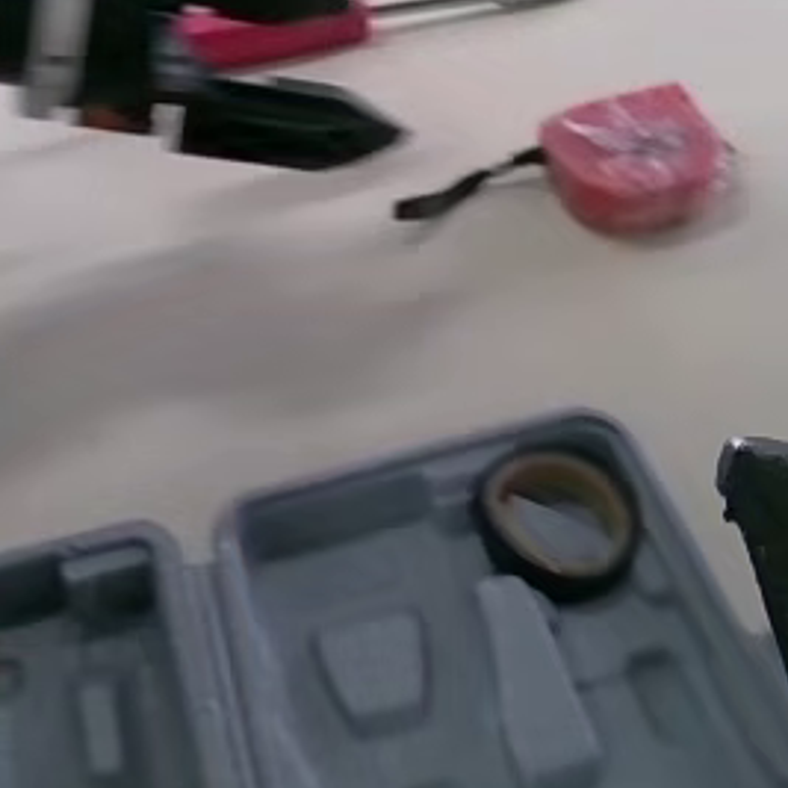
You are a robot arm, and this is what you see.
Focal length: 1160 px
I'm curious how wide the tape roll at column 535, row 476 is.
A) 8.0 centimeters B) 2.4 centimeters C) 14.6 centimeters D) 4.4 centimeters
D
